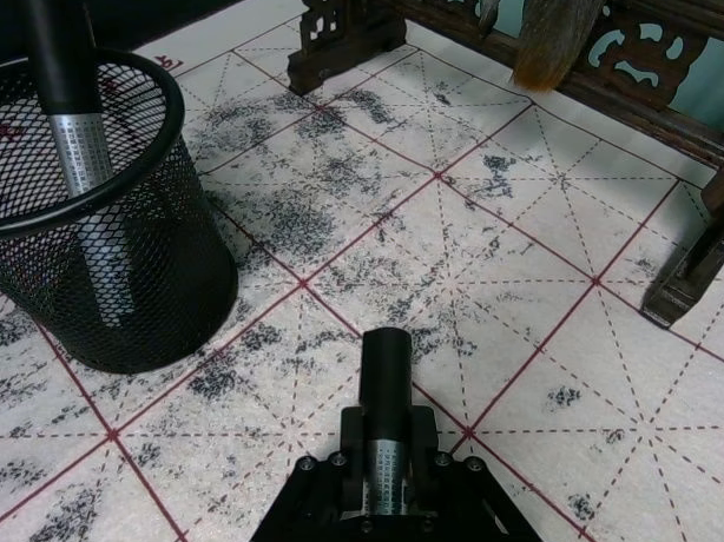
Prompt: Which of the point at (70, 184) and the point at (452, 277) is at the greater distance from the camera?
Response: I think the point at (452, 277).

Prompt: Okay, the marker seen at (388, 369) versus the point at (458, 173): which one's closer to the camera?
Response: Looks like the marker seen at (388, 369).

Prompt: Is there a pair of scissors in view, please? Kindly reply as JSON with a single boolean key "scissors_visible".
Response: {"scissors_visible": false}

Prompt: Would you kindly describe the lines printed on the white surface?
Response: The surface has a grid of solid red lines, with dashed lines crossing inside each square.

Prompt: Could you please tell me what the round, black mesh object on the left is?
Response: It is a mesh pen holder.

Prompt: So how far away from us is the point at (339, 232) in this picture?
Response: Depth: 0.240 metres.

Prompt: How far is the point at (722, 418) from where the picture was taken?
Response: Close to 0.182 metres.

